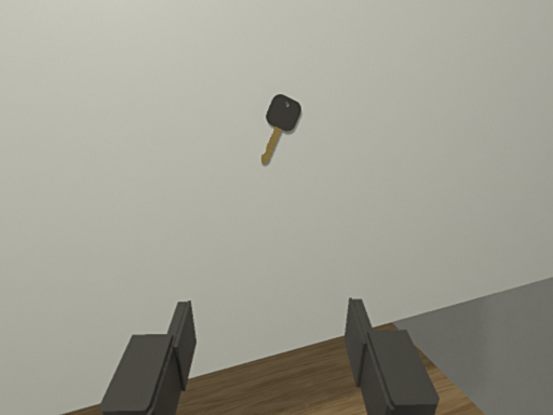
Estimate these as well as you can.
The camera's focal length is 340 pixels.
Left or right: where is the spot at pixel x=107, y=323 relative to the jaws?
Left
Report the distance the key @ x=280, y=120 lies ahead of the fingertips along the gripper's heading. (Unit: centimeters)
17.6 centimetres
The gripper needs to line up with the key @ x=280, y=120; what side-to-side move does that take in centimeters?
Right 1.0 centimetres
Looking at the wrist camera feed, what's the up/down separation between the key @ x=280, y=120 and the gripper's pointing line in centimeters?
Up 4.8 centimetres
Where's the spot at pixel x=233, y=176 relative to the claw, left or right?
Left
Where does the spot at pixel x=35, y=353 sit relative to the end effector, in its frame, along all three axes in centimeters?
Left 19.5 centimetres, then down 12.5 centimetres, then forward 9.6 centimetres
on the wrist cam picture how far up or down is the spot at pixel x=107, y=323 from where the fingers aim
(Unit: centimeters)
Down 10.9 centimetres
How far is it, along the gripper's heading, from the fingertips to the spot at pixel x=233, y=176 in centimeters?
16.1 centimetres
